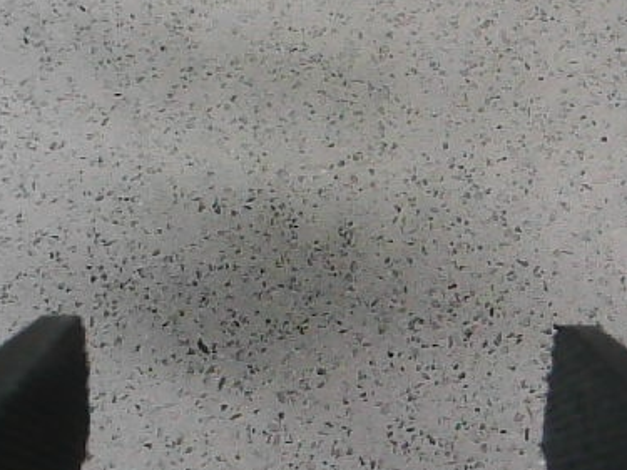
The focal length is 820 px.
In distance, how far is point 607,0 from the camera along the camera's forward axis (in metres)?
0.328

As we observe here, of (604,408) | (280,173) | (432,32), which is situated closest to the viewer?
(604,408)

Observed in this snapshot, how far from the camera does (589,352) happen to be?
0.105m

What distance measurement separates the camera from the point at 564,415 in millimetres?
113

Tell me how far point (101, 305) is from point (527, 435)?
14.7cm

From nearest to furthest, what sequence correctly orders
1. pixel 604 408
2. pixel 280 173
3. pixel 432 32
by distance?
pixel 604 408, pixel 280 173, pixel 432 32

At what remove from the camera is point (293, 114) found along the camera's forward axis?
31.0 centimetres

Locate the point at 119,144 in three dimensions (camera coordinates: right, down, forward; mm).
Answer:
(-72, -34, 306)

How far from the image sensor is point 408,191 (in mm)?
299

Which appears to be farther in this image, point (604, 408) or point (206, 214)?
point (206, 214)

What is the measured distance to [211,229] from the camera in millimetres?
294

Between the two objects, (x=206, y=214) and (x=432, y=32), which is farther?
(x=432, y=32)

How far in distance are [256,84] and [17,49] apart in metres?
0.095

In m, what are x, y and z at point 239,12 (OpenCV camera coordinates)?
(-0.030, -0.089, 0.326)

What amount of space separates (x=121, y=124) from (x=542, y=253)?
0.161 metres

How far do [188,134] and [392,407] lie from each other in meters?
0.123

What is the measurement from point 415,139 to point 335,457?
11.7cm

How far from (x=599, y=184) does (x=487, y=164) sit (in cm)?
4.1

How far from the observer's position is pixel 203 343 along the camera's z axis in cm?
28.0

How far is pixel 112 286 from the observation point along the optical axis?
0.940ft

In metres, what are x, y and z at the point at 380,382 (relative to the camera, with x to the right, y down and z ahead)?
(0.022, 0.048, 0.275)

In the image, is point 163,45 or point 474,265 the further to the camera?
point 163,45

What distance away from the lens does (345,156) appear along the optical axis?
0.304 m
